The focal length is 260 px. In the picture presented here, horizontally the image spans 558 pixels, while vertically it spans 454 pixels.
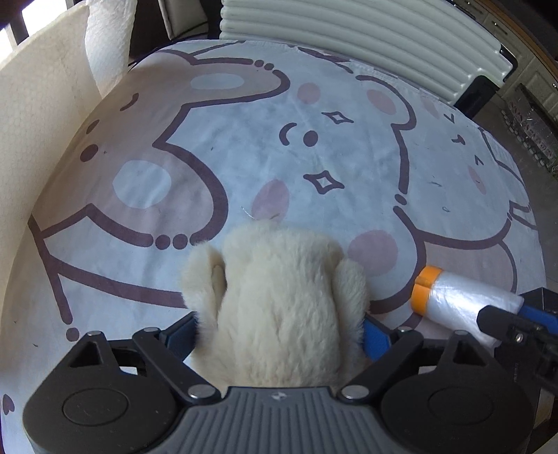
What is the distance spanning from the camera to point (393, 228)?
8.68 inches

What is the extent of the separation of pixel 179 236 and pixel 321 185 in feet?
0.421

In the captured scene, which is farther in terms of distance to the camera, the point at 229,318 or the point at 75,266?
the point at 75,266

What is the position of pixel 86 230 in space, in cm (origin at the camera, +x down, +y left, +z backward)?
(-2.2, 16.8, -18.3)

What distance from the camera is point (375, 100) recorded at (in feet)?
0.942

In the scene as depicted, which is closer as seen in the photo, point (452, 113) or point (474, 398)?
point (474, 398)

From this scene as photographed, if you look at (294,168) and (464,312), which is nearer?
(464,312)

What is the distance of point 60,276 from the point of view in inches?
6.56

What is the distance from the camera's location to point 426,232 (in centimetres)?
22.7

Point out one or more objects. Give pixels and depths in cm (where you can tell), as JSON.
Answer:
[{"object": "white paper roll", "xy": [112, 38]}, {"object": "cream plush toy", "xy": [279, 297], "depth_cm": 10.7}, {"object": "cartoon-bear cloth", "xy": [314, 157], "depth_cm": 23.4}, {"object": "cream foam wall", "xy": [38, 122]}]

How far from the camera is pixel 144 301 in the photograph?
171 millimetres

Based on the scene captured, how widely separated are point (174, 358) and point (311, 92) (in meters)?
0.315

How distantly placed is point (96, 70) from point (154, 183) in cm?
22.7

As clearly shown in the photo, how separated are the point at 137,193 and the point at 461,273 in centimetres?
32.0

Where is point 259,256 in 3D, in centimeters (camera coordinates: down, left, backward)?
(0.0, 0.8, -11.8)

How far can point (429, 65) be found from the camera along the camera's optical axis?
0.903 feet

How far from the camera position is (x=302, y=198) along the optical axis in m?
0.216

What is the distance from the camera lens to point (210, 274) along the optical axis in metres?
0.125
